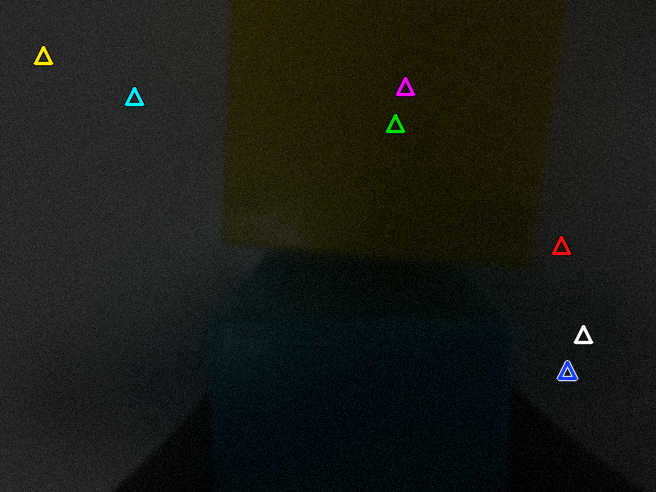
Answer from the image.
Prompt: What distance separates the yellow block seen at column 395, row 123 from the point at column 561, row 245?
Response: 5.1 cm

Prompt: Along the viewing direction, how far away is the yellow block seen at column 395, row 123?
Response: 8.5 cm

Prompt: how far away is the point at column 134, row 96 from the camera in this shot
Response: 11.9 cm

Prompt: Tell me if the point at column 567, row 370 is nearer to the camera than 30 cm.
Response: yes

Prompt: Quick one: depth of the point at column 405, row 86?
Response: 8.4 cm

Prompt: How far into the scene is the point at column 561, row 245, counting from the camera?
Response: 11.8 cm

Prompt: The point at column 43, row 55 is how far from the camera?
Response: 11.9 cm

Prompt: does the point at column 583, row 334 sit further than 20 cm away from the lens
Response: no

